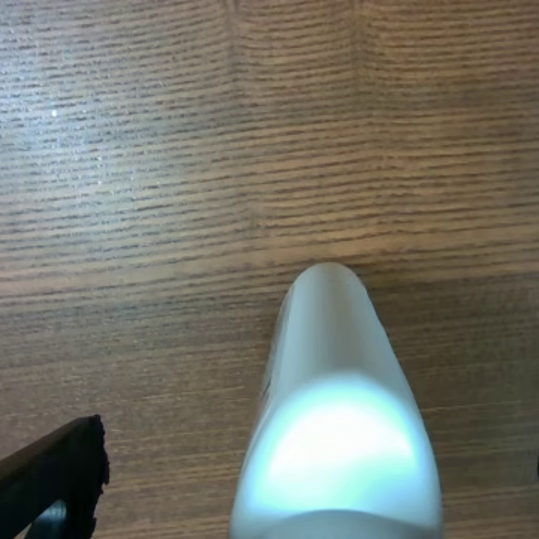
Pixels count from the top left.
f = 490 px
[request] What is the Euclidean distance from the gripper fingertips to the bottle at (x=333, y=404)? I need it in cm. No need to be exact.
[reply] about 3 cm
